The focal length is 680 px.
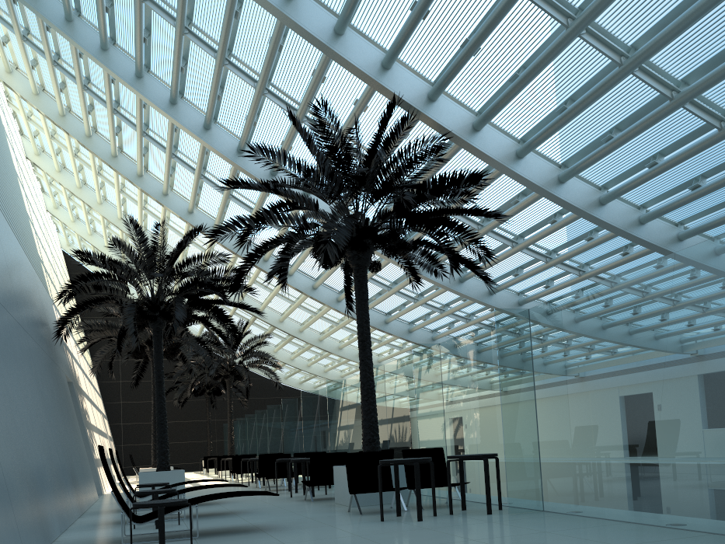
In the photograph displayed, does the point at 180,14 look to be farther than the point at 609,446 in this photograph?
Yes

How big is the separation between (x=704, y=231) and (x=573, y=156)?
9.69 ft

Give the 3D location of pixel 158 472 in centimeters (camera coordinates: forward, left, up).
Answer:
(1487, 462, -449)

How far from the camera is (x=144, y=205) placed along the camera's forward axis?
1025 inches

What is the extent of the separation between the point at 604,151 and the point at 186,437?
3282 cm

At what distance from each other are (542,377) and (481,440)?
6.33ft

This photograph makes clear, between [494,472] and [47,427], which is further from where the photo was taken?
[47,427]

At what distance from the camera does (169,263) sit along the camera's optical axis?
1619cm

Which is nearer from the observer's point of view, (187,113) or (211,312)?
(211,312)

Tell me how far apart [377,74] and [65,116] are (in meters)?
14.3

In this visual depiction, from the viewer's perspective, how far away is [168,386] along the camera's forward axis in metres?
39.5

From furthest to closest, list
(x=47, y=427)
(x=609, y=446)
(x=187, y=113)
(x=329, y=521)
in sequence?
(x=187, y=113), (x=47, y=427), (x=329, y=521), (x=609, y=446)

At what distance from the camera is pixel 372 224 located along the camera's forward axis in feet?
39.1

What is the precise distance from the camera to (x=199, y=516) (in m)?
10.3

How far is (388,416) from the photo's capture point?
13.8 metres

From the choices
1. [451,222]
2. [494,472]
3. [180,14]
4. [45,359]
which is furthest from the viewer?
[180,14]

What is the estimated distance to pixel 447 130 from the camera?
499 inches

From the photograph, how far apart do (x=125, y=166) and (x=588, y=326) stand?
18870 millimetres

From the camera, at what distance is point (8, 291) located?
10786 millimetres

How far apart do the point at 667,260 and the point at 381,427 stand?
827 centimetres

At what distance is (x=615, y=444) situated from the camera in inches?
279

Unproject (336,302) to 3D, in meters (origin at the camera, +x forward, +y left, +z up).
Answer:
(24.08, 0.93, -1.09)

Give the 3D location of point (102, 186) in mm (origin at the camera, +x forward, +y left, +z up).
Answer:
(27439, 10037, 3191)
